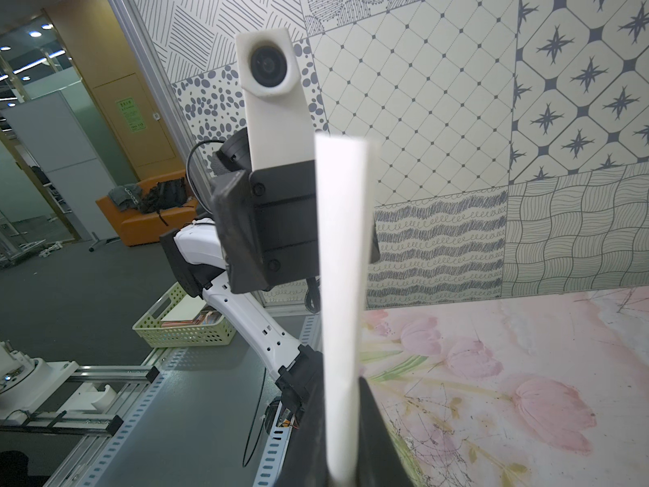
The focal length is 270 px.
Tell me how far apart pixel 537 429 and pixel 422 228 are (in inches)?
15.67

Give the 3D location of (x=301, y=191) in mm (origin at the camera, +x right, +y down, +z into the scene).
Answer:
(-14, -30, 170)

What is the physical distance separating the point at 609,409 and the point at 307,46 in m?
0.774

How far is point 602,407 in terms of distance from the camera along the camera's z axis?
41.8 centimetres

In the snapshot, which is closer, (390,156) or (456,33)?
(456,33)

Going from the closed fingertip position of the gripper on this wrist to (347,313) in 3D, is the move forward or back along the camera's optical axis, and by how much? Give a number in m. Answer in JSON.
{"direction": "back", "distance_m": 0.041}

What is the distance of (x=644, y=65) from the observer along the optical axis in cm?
43.1

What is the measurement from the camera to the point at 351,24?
48.4 centimetres

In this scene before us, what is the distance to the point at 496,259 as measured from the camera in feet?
2.147

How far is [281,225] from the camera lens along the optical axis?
172 mm

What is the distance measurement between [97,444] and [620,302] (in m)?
1.167

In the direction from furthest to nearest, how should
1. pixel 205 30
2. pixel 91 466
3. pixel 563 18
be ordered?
pixel 91 466 > pixel 205 30 > pixel 563 18

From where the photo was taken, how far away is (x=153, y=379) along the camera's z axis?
74.6 cm

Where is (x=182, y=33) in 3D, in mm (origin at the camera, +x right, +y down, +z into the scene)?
(-284, -394, 553)

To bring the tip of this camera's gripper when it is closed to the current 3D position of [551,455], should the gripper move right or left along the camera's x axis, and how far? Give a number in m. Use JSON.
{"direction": "right", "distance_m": 0.332}

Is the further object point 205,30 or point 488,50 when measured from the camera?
point 205,30

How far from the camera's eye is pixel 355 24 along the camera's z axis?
1.582 feet

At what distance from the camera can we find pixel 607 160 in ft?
1.664

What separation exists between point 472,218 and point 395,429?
44.3cm

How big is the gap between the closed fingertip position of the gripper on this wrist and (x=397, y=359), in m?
0.555

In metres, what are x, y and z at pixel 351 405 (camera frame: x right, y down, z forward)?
(0.006, 0.033, 0.061)

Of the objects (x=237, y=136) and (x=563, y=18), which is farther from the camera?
(x=563, y=18)

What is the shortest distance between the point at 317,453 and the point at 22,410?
1043 mm

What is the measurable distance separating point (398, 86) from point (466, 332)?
506 mm

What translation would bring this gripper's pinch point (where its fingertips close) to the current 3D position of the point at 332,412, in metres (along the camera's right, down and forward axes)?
(-0.004, -0.014, -0.035)

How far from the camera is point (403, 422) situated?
489 millimetres

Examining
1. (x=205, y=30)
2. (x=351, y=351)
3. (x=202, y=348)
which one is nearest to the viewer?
(x=351, y=351)
